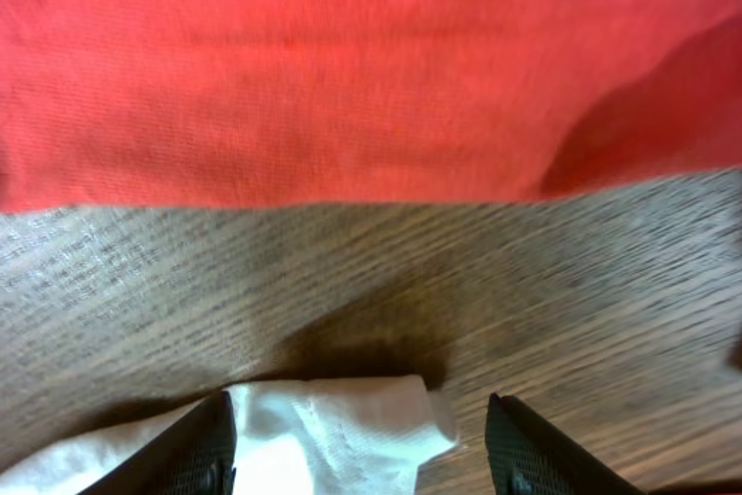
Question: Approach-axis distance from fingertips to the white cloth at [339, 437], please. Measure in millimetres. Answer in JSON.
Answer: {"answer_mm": 6}

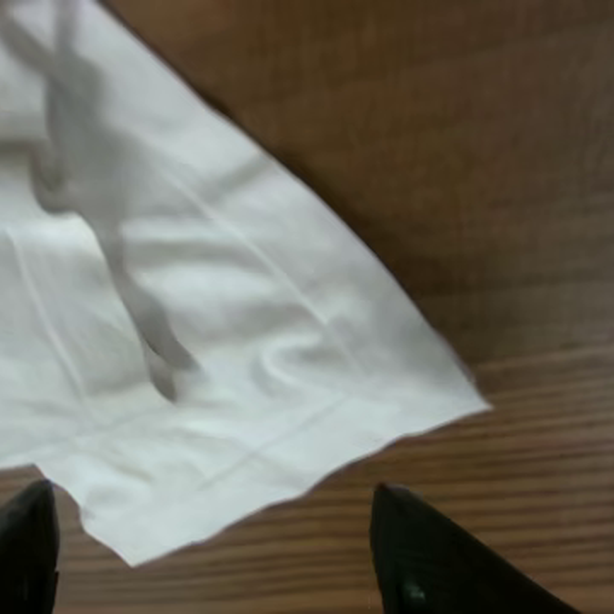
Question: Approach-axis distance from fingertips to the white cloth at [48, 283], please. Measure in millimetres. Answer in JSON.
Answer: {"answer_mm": 99}

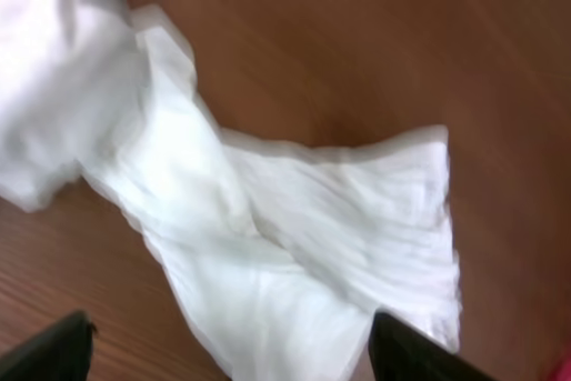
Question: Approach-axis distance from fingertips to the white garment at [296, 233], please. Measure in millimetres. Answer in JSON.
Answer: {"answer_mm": 201}

